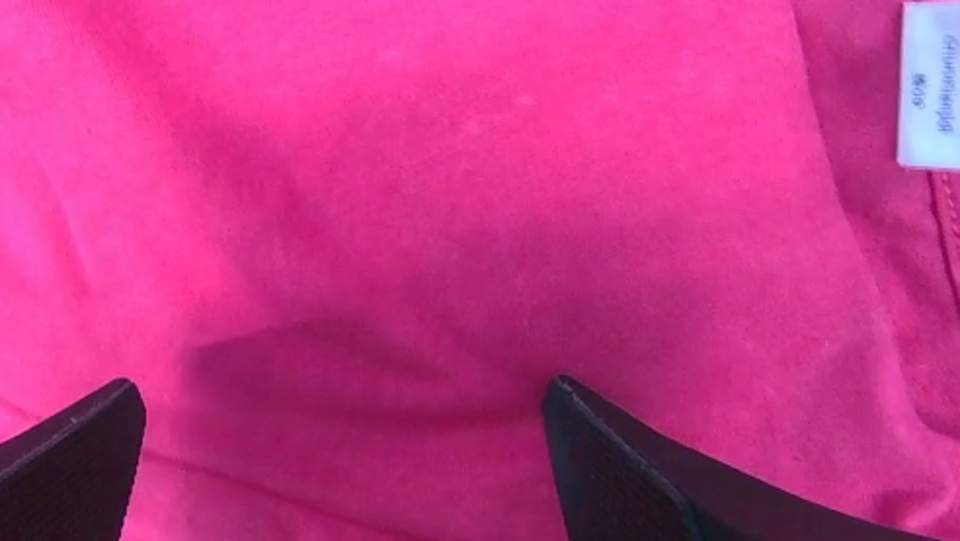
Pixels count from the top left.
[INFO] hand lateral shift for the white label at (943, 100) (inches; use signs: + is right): 3.9
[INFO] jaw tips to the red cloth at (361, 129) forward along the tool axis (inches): 1.4
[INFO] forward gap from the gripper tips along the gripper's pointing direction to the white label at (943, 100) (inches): 0.8
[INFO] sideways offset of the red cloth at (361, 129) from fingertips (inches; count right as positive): 0.2
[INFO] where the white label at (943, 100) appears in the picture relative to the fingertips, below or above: above
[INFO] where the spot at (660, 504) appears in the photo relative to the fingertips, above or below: below
